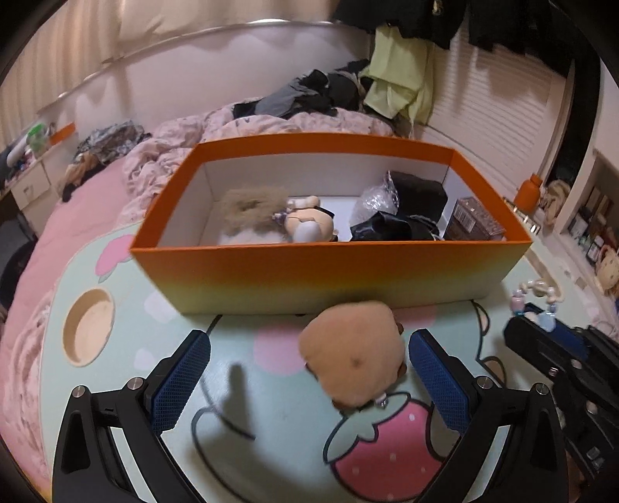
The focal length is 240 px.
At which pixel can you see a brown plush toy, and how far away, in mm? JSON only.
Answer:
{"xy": [354, 364], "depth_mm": 99}

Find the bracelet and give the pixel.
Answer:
(540,292)

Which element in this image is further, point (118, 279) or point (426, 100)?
point (426, 100)

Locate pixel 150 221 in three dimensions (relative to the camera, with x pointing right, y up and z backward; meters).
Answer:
(-0.091, 0.023, -0.113)

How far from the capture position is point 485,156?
0.62 meters

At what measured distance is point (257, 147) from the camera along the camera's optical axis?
17.7 cm

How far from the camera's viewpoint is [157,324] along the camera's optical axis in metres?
0.14

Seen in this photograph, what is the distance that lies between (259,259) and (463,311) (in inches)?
5.83

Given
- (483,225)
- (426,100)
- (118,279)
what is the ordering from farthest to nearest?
1. (426,100)
2. (118,279)
3. (483,225)

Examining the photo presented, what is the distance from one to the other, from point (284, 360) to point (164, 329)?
87 millimetres

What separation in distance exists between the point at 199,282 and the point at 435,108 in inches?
43.41

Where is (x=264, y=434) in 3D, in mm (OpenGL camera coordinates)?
(-24, -92, -102)

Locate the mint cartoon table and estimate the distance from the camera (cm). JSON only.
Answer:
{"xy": [271, 445], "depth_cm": 9.8}

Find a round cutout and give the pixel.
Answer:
(89, 327)

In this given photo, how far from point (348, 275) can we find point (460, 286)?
81mm

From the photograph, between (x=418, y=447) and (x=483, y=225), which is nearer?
(x=418, y=447)

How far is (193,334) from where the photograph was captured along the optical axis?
9.8 cm

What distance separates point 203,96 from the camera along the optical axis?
3.181 ft

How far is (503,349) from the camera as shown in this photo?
0.12 meters

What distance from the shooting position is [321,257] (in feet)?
0.33

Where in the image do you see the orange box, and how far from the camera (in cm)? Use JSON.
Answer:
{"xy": [329, 267], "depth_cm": 10.4}

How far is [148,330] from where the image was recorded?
0.14 m
